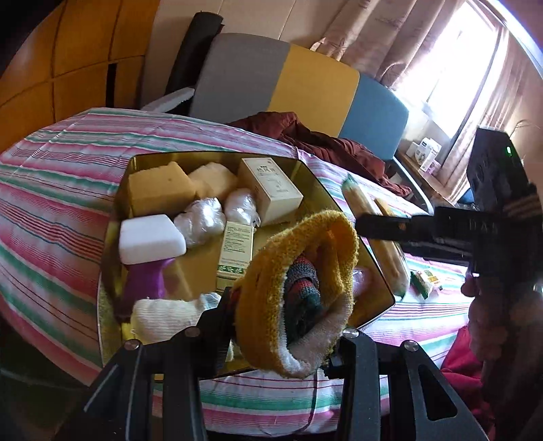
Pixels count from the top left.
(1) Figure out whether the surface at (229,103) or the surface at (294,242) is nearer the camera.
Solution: The surface at (294,242).
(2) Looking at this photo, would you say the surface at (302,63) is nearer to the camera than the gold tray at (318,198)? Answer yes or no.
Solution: No.
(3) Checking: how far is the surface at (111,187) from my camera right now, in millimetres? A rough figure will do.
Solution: 246 mm.
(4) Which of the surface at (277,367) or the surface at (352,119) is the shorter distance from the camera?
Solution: The surface at (277,367).
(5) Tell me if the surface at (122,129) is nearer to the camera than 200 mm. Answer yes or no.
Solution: No.
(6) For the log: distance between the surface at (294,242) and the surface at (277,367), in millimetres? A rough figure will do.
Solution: 46 mm.
